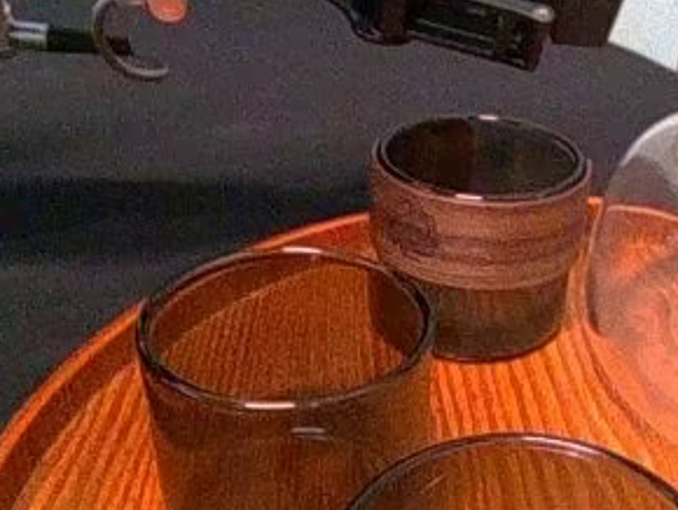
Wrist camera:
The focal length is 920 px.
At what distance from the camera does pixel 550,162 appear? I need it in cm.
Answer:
Approximately 30.8 cm.
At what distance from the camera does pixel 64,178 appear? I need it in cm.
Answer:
Approximately 43.3 cm.
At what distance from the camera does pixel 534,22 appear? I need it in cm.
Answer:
Approximately 25.7 cm.
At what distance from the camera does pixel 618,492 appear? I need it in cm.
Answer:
Approximately 16.8 cm.
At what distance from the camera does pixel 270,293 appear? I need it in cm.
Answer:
Approximately 24.1 cm.
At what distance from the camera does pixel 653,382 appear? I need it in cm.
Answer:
Approximately 24.2 cm.
